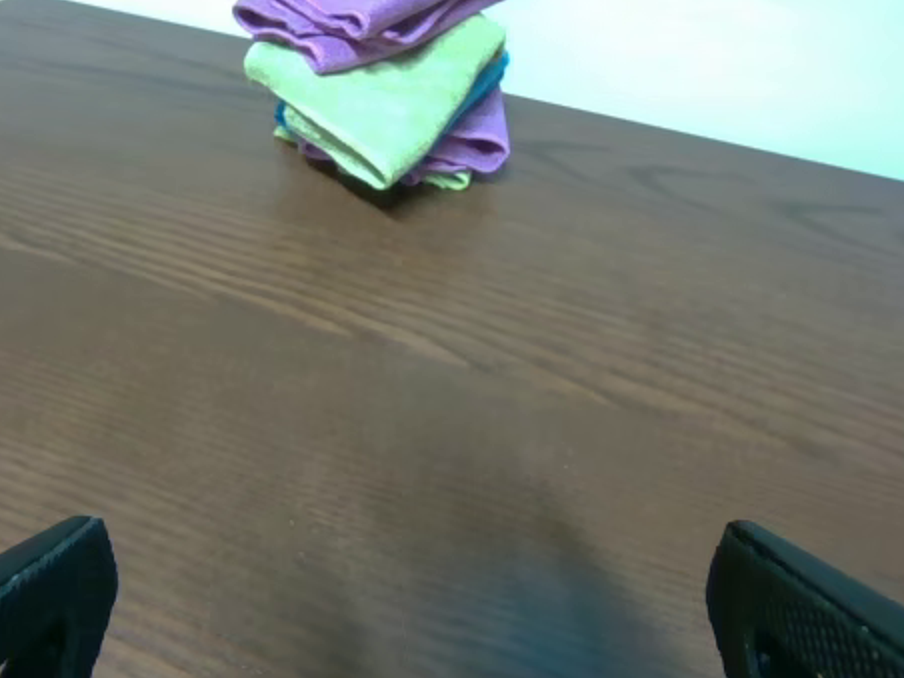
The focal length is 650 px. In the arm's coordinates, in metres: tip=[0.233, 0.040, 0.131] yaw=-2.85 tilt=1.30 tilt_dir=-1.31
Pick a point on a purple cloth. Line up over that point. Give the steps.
Purple cloth: at (347, 11)
Going straight down, the gripper lands: below the picture
Error right in the picture ≈ -0.033 m
Error up in the picture ≈ 0.333 m
Picture right, in the arm's axes = (cos(yaw), sin(yaw)) = (cos(-2.85), sin(-2.85)) = (-0.958, -0.287)
Picture up, in the arm's axes = (-sin(yaw), cos(yaw)) = (0.287, -0.958)
Move = error right × picture right + error up × picture up = -0.033 × (-0.958, -0.287) + 0.333 × (0.287, -0.958) = (0.127, -0.310) m
Target = tip + move = (0.233, 0.040) + (0.127, -0.310) = (0.360, -0.270) m
Distance to move = √(0.127² + (-0.310)²) = 0.335 m
Lined up already (within 0.02 m)? 0.335 ≥ 0.02, so no
